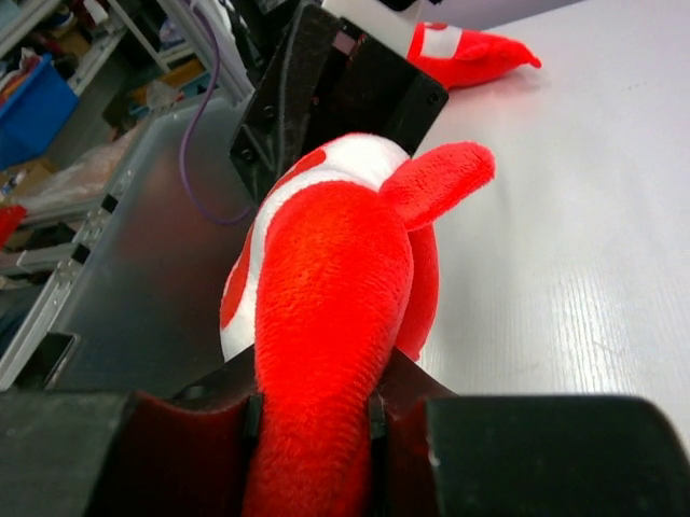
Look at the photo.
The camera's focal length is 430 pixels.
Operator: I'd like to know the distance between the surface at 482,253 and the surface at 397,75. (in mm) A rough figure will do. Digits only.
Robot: 240
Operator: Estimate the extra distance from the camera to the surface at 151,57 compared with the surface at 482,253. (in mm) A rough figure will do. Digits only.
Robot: 2159
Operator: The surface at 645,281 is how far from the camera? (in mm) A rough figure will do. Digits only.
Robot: 362
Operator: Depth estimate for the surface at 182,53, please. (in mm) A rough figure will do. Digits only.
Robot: 2316
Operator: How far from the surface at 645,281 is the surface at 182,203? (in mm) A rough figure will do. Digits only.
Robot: 644
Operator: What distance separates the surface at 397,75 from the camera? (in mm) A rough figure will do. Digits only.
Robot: 252
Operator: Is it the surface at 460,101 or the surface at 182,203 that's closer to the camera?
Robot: surface at 460,101
